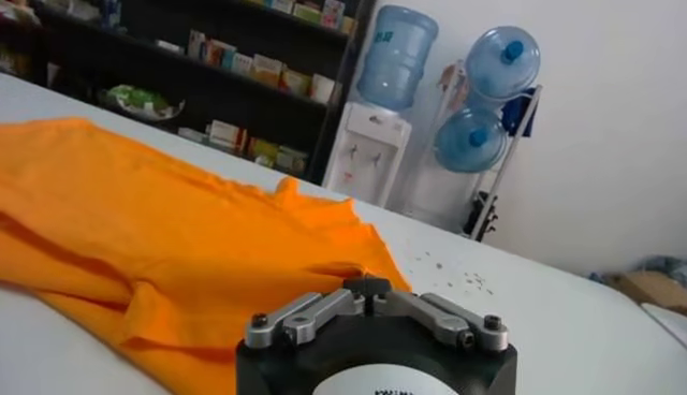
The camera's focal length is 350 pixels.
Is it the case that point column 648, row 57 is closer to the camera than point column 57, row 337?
No

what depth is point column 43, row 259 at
0.26 meters

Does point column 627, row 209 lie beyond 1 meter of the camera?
Yes

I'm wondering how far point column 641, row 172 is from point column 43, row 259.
2.23 meters

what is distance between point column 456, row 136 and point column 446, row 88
0.25 meters

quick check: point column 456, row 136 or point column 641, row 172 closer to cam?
Point column 456, row 136

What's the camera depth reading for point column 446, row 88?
1.52 meters

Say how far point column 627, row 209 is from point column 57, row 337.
2.25 meters

